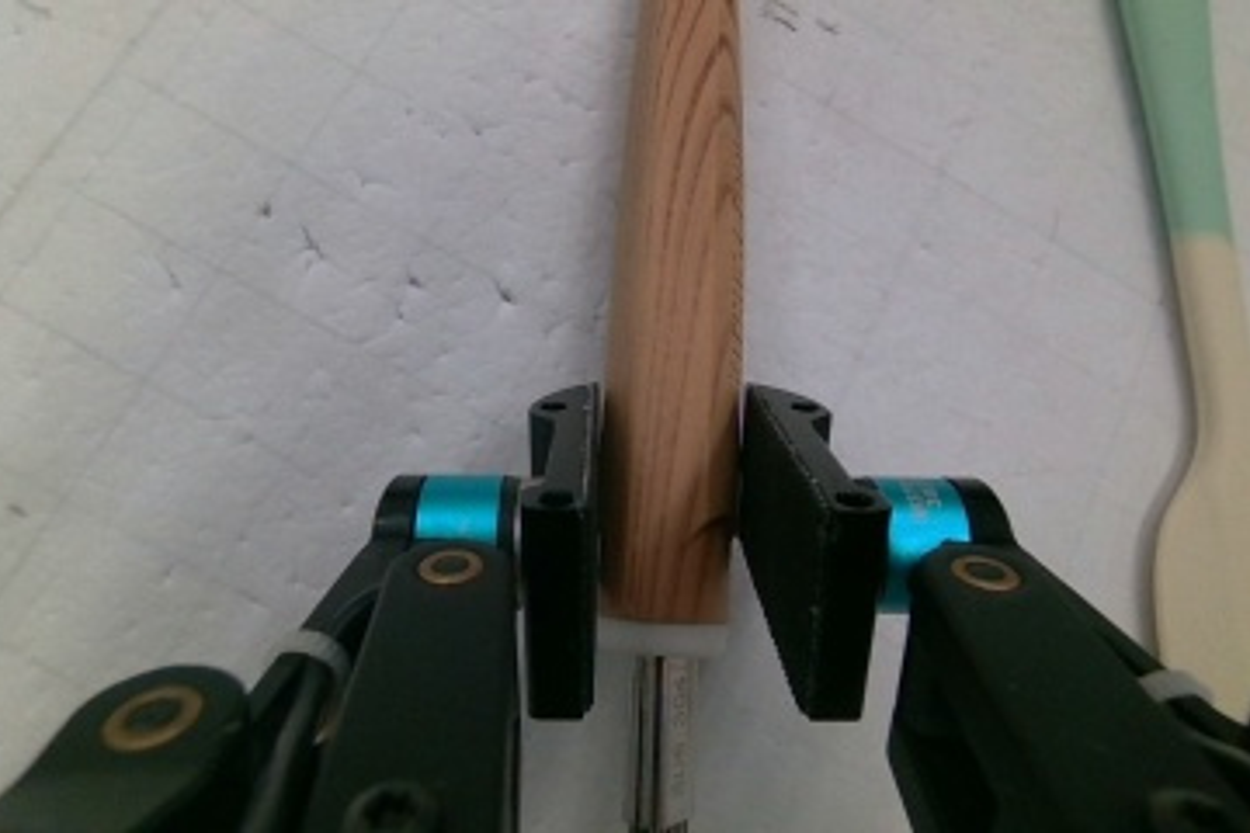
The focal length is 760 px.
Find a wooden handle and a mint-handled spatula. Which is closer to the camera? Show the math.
Wooden handle: pixel (668, 435), depth ≈ 9.0 cm
Mint-handled spatula: pixel (1248, 536), depth ≈ 13.5 cm
Comparison: 9.0 < 13.5
Closer to the camera: wooden handle
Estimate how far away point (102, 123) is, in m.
0.116
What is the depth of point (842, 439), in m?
0.126
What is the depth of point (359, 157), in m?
0.121
